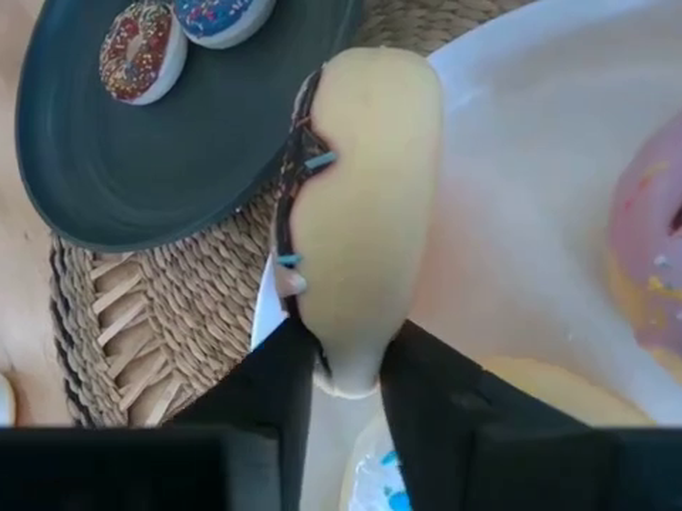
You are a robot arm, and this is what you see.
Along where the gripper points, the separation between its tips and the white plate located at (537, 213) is 0.033 metres.
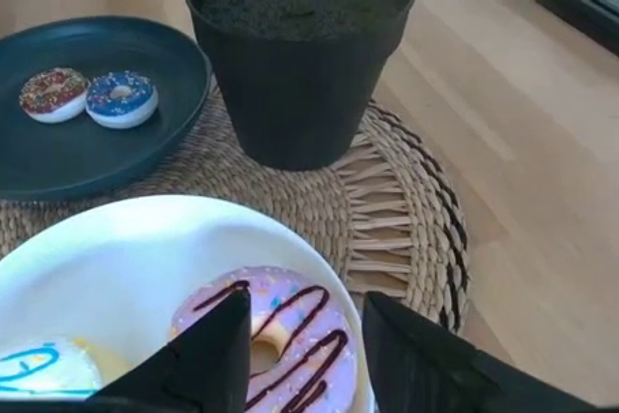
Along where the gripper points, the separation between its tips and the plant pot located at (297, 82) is 0.144 metres.
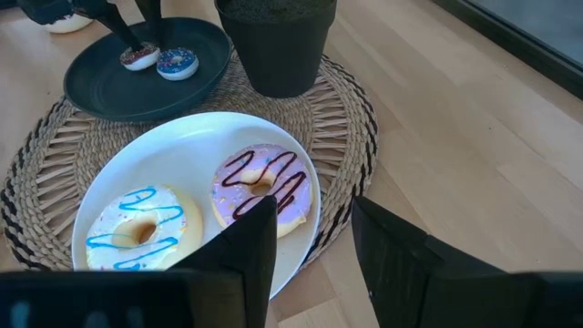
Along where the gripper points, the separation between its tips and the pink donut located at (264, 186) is 0.122 metres.
